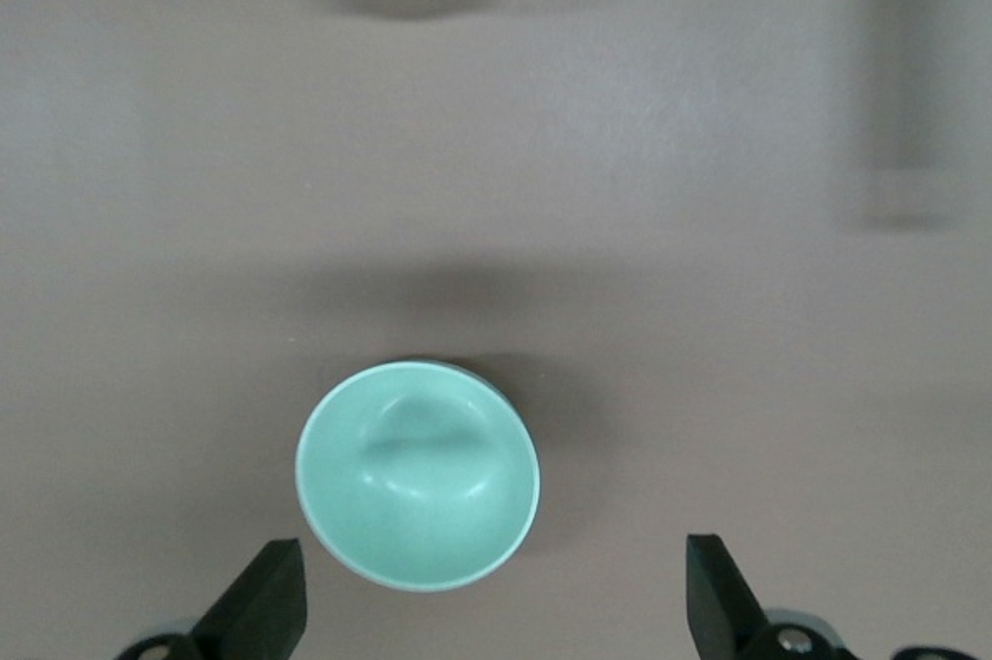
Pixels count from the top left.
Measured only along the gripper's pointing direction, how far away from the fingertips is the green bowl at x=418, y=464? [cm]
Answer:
Around 22.7 cm forward.
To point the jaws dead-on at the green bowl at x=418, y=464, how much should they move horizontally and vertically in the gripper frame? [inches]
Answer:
You'd move 2.4 in to the left and 2.4 in down.
